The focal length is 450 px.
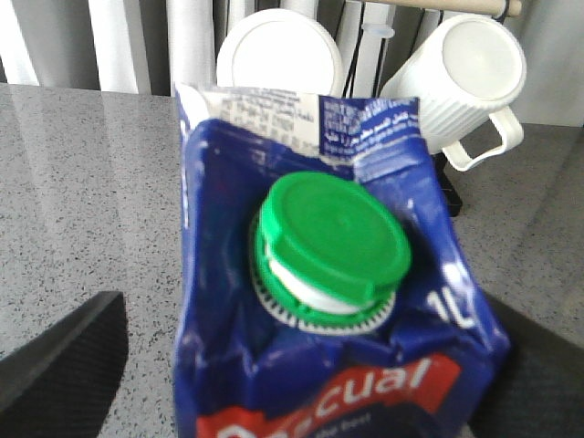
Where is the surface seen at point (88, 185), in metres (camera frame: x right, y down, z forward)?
(-0.178, -0.013, 0.397)

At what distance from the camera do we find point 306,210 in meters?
0.087

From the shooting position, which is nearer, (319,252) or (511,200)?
(319,252)

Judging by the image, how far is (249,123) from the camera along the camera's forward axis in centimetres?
10.5

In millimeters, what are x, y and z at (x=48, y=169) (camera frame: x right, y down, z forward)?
(-220, -28, 410)

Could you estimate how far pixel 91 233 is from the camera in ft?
1.153

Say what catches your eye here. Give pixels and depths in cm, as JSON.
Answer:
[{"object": "milk", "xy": [328, 302], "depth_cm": 8.2}]

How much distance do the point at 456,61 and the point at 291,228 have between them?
0.286m

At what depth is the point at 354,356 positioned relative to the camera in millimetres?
84

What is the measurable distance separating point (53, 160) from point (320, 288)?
1.360ft

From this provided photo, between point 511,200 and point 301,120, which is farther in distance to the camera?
point 511,200

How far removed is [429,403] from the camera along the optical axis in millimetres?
98

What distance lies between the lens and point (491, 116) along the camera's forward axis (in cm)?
32.6

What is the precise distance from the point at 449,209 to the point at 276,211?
365 mm

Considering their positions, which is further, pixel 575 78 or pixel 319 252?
pixel 575 78

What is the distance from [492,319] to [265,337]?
4.4cm

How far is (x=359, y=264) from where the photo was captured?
0.081 meters

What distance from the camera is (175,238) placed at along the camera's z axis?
35.7 cm
